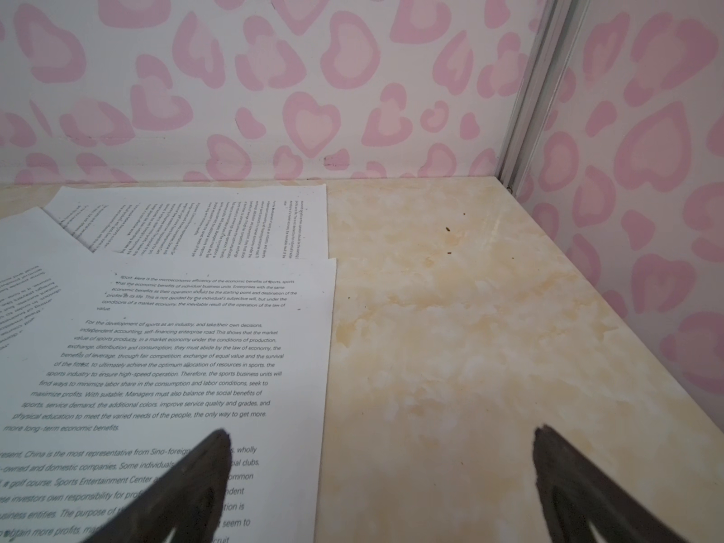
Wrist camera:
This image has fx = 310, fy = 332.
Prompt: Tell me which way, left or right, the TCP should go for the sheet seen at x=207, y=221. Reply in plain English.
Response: To reach the sheet seen at x=207, y=221, the hand has to go left.

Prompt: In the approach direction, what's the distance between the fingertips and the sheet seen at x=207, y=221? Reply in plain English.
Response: Moving straight along its axis, the tool tip reaches the level of the sheet seen at x=207, y=221 after 25.2 cm.

